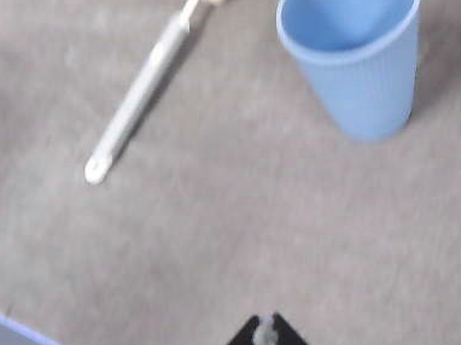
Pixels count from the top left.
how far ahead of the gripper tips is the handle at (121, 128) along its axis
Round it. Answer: 34 cm
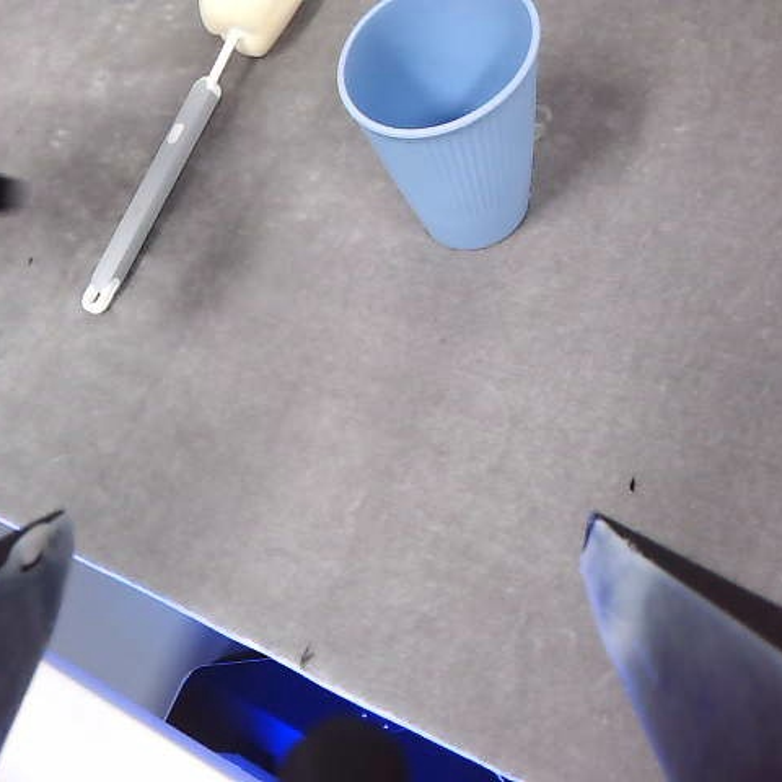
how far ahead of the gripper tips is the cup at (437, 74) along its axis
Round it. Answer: 26 cm
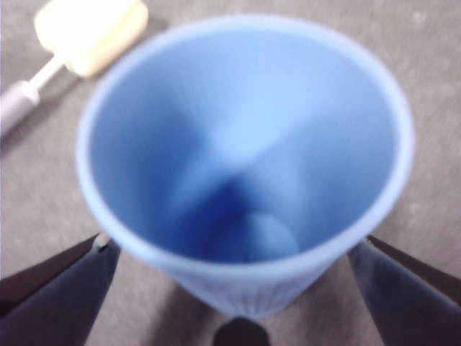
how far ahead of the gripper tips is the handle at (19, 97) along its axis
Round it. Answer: 10 cm
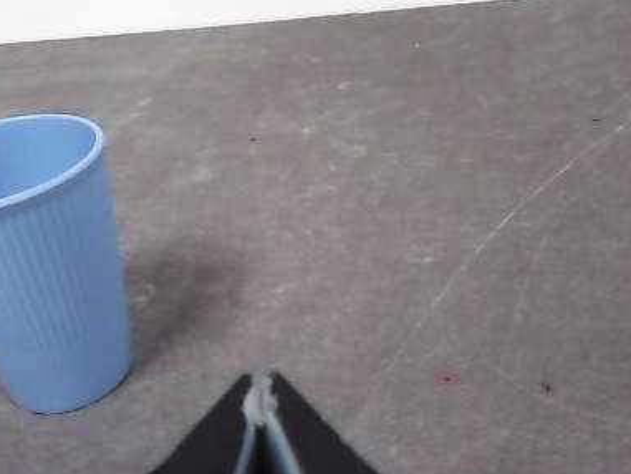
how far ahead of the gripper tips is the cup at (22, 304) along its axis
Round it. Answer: 13 cm
